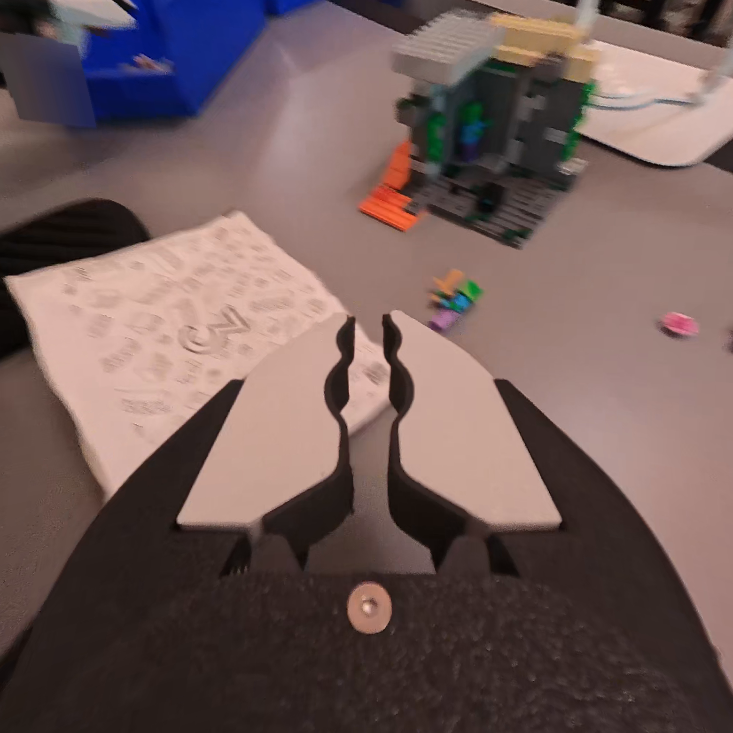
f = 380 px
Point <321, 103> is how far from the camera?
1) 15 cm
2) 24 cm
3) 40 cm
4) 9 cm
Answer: 3) 40 cm
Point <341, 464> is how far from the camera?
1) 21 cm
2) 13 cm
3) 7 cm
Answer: 3) 7 cm
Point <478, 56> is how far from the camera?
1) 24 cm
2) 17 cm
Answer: 1) 24 cm
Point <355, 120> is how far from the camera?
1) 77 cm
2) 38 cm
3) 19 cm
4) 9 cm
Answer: 2) 38 cm
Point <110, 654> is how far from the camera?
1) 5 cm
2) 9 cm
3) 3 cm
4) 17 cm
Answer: 1) 5 cm
